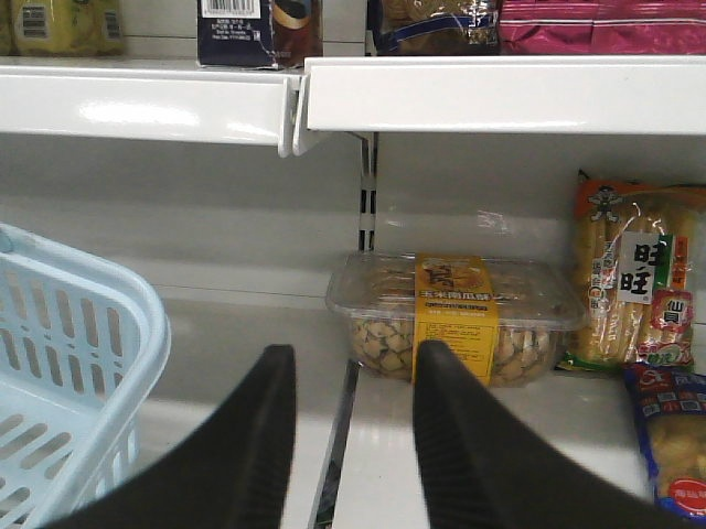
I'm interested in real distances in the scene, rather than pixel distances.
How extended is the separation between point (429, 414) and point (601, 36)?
282 mm

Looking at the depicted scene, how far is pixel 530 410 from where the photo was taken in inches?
19.70

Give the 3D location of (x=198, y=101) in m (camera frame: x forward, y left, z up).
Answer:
(0.254, 0.072, 0.069)

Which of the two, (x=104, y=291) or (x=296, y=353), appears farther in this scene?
(x=296, y=353)

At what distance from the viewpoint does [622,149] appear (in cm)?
57.1

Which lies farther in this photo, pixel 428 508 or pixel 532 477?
pixel 428 508

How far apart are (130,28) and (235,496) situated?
634 millimetres

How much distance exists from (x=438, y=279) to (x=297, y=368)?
17.3 centimetres

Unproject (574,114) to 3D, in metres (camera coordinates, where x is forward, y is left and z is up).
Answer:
(0.222, -0.089, 0.055)

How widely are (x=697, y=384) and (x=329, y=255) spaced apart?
15.52 inches

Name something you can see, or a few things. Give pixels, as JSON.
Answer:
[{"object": "clear snack tub", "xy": [458, 320]}]

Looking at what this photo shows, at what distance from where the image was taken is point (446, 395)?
0.092 m

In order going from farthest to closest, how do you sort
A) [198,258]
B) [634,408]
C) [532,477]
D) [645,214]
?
1. [198,258]
2. [645,214]
3. [634,408]
4. [532,477]

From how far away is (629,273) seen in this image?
54.5 centimetres

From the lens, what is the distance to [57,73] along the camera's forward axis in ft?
0.866

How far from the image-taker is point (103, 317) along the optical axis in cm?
32.4

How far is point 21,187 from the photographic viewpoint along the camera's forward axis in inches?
27.11

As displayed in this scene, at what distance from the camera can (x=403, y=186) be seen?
620mm
